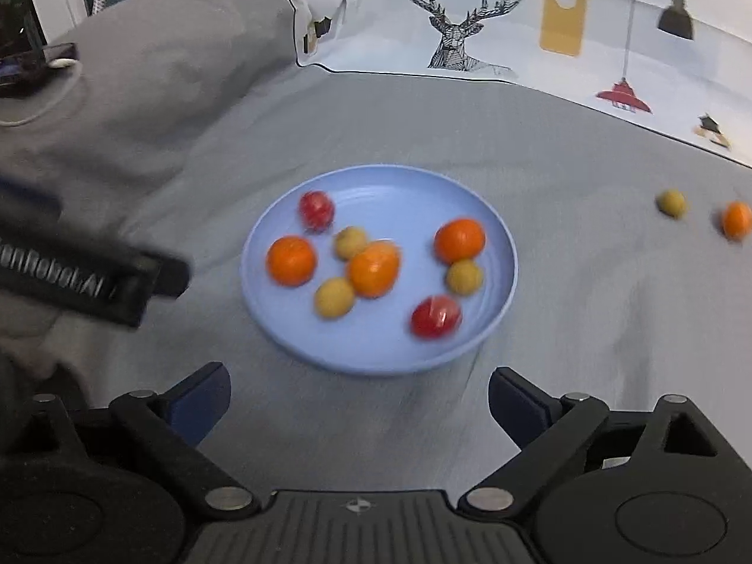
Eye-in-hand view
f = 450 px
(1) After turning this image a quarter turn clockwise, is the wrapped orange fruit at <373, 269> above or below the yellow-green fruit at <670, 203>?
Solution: above
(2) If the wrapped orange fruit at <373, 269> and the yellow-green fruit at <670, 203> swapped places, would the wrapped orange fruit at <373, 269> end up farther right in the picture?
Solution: yes
